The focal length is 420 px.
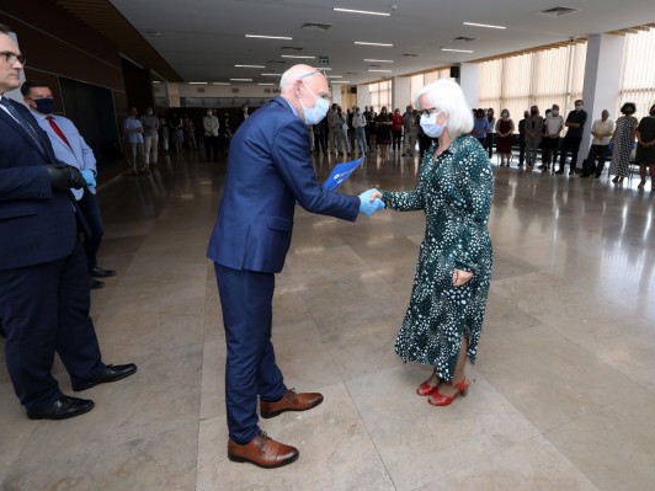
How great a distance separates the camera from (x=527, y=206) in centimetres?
595

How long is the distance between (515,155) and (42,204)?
1358cm

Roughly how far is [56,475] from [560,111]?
594 inches

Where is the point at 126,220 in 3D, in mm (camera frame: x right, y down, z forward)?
(-2773, -339, 5803)

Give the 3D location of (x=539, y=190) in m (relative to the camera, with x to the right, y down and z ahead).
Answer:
(3.69, -0.96, 7.13)

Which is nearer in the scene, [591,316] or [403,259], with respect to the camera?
[591,316]

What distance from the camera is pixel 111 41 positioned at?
10137 mm

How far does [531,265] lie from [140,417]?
327 cm

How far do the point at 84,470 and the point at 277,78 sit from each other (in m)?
20.6

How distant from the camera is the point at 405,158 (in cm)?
1243

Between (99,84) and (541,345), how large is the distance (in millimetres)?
9793

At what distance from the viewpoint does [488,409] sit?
194cm

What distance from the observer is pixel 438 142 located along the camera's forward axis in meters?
1.84

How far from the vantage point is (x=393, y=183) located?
8010 mm

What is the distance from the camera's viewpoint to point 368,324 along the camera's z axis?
276 cm

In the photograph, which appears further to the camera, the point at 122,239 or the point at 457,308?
the point at 122,239

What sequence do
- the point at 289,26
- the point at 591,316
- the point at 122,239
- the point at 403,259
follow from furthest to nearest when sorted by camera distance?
the point at 289,26, the point at 122,239, the point at 403,259, the point at 591,316

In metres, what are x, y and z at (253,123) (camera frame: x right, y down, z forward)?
(-0.26, -0.42, 1.44)

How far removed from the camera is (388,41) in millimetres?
10855

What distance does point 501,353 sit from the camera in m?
2.37

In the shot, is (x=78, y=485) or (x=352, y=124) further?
(x=352, y=124)

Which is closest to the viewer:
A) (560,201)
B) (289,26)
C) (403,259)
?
(403,259)

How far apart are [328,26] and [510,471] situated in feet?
31.1
